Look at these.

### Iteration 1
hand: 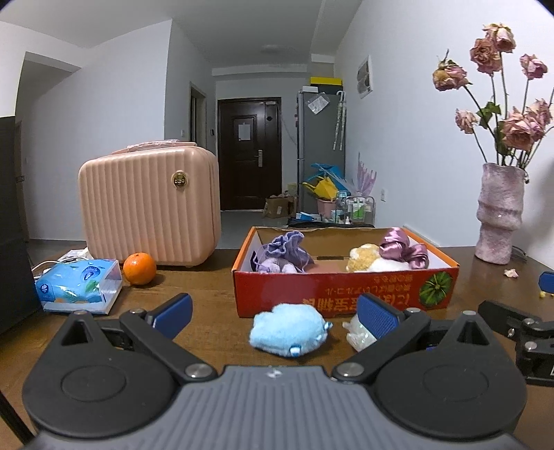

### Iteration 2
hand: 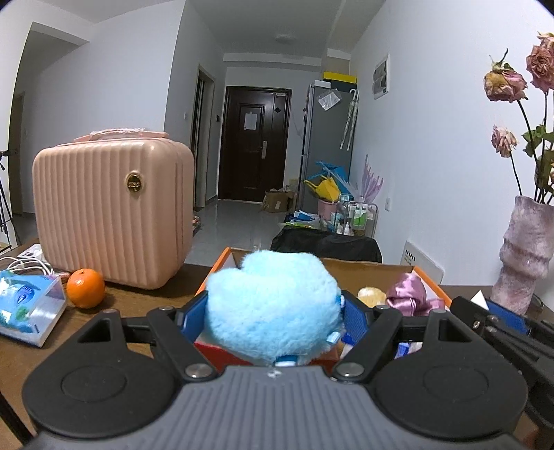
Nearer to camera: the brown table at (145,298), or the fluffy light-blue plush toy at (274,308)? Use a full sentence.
From the camera's viewpoint, the closer of the brown table at (145,298) and the fluffy light-blue plush toy at (274,308) is the fluffy light-blue plush toy.
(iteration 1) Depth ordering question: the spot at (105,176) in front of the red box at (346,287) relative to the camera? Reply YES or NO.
NO
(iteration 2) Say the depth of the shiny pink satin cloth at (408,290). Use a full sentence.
The distance from the camera to the shiny pink satin cloth at (408,290) is 0.29 meters.
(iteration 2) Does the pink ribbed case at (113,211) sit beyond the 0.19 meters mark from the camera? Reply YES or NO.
YES
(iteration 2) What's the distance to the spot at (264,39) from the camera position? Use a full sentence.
Along the camera's viewing axis, the spot at (264,39) is 3.08 meters out.
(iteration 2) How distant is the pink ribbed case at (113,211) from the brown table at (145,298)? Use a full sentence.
The Euclidean distance from the brown table at (145,298) to the pink ribbed case at (113,211) measures 0.14 meters.
